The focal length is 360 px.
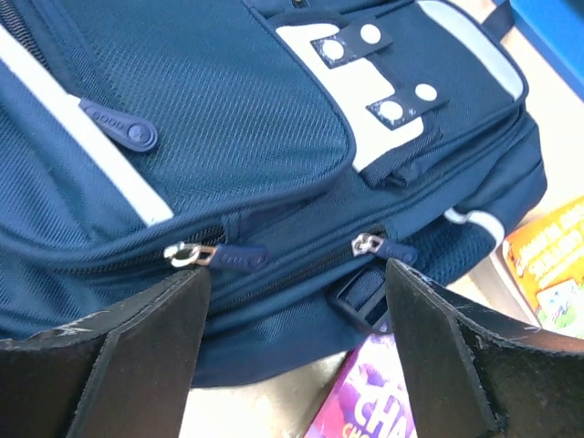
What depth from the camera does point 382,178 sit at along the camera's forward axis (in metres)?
0.188

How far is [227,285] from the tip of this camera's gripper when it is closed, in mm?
37

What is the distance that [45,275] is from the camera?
0.149m

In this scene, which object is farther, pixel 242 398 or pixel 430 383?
pixel 242 398

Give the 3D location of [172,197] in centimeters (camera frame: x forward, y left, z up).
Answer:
(14.1, 5.0, 1.1)

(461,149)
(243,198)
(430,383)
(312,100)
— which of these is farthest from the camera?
(461,149)

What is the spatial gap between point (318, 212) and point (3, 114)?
0.140 meters

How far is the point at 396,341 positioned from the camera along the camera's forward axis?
130 millimetres

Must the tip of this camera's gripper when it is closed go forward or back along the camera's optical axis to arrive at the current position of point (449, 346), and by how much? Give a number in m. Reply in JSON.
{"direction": "back", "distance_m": 0.065}

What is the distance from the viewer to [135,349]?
0.082 m

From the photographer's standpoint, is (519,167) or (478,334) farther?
(519,167)

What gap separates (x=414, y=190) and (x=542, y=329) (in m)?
0.131

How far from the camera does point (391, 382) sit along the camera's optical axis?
23.4 cm

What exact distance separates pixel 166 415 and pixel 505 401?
0.283 feet

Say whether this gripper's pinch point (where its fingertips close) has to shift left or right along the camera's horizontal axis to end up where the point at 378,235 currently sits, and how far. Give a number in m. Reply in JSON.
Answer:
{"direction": "right", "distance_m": 0.043}

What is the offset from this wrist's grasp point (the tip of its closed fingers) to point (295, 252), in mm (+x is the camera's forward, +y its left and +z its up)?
(23, 1, 5)

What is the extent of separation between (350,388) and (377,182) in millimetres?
136

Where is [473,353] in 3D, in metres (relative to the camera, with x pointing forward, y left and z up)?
(0.073, -0.036, -0.026)

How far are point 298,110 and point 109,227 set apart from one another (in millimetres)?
98

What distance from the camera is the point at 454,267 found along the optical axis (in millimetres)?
203

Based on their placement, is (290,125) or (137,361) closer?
(137,361)

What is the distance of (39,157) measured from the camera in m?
0.142

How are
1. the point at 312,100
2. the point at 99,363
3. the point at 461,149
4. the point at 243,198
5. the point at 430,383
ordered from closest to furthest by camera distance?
1. the point at 99,363
2. the point at 430,383
3. the point at 243,198
4. the point at 312,100
5. the point at 461,149

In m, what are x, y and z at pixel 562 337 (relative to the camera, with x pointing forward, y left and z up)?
(0.070, -0.052, -0.022)

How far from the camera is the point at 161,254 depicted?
0.460 feet

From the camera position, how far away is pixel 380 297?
0.188 metres

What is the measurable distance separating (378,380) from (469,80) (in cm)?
21.5
